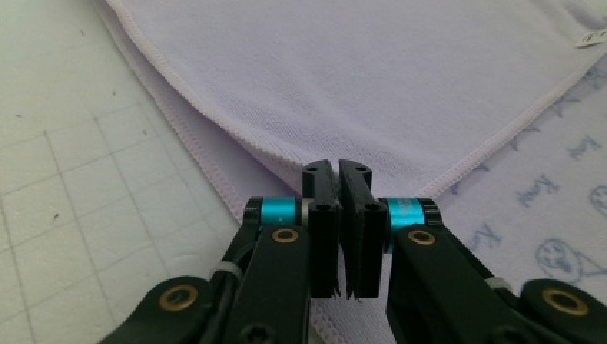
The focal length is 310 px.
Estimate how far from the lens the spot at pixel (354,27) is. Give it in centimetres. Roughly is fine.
About 22 cm from the camera.
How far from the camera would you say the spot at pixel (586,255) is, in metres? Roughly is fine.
About 0.14 m.
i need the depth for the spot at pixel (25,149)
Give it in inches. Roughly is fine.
The camera is 5 in from the spot at pixel (25,149).
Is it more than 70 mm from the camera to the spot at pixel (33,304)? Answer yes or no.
Yes
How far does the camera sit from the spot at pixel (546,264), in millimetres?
Depth: 132 mm.
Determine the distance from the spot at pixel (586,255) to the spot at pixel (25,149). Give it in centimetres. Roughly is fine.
25 cm
